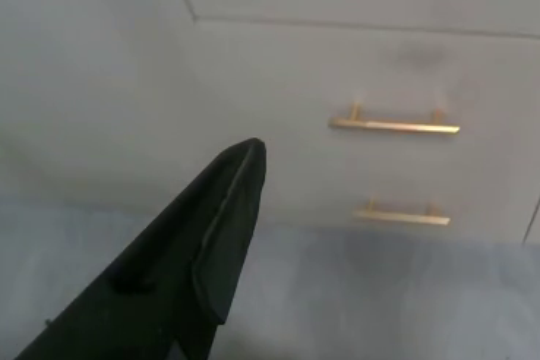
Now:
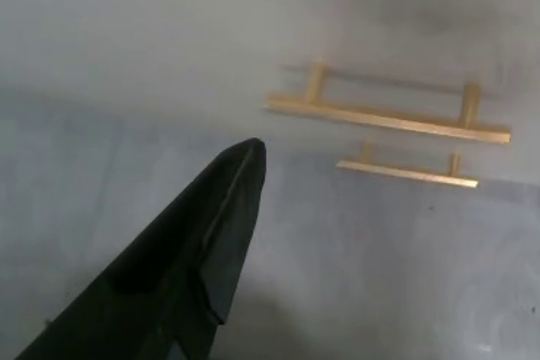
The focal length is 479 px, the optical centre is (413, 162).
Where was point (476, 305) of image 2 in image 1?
[459, 352]
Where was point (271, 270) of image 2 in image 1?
[285, 333]
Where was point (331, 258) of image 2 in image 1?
[337, 320]
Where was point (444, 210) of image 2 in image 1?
[429, 276]
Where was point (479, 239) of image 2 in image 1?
[458, 297]
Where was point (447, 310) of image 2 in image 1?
[435, 358]
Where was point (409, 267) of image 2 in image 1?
[402, 323]
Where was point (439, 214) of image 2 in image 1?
[425, 279]
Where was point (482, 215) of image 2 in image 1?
[459, 279]
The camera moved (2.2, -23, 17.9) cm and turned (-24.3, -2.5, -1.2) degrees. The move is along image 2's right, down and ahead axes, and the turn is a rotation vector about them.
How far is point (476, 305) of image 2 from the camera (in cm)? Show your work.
Same point in image 1: (459, 352)
Lens distortion: small
Without the rotation = (459, 352) rotated by (24.3, 2.5, 1.2) degrees = (475, 141)
Disparity in y = 141 - 305 = -164 px
Pixels from centre = 141 - 162 = -21 px
Depth = (focal length * move down - pixels from centre * move ahead) / disparity = (479 * (-23) - (-21) * 17.9) / (-164) = (-11017 - (-375.9)) / (-164) = -10641.1 / (-164) = 64.9 cm
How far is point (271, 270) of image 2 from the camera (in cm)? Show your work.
Same point in image 1: (285, 333)
Lens distortion: small
Without the rotation = (285, 333) rotated by (24.3, 2.5, 1.2) degrees = (312, 120)
Disparity in y = 120 - 270 = -150 px
Pixels from centre = 120 - 162 = -42 px
Depth = (focal length * move down - pixels from centre * move ahead) / disparity = (479 * (-23) - (-42) * 17.9) / (-150) = (-11017 - (-751.8)) / (-150) = -10265.2 / (-150) = 68.4 cm
